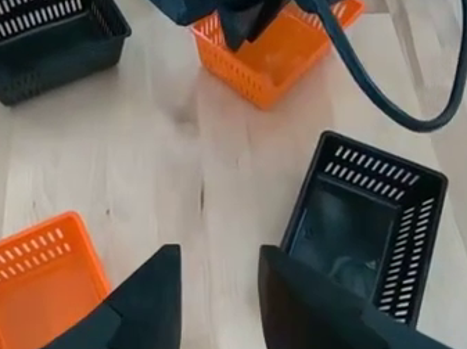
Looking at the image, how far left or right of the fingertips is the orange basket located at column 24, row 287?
Roughly 13.6 centimeters left for the orange basket located at column 24, row 287.
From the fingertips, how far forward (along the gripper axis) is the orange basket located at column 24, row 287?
Close to 23.6 centimeters.
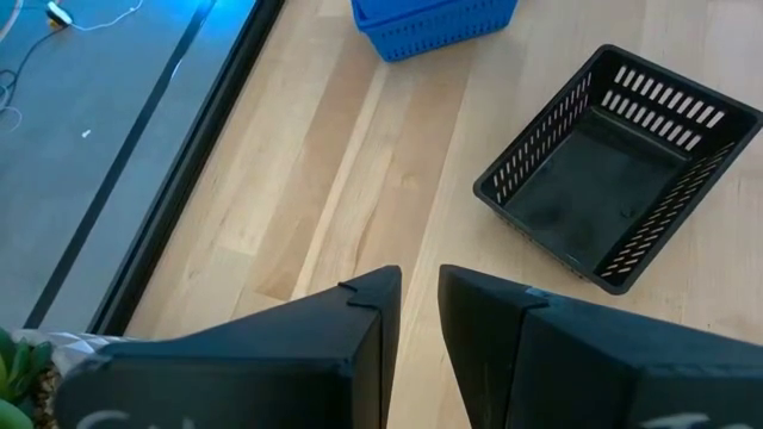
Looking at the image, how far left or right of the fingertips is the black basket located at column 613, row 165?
Roughly 16.8 centimeters right for the black basket located at column 613, row 165.
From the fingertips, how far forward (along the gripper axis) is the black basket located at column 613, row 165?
Close to 20.1 centimeters.
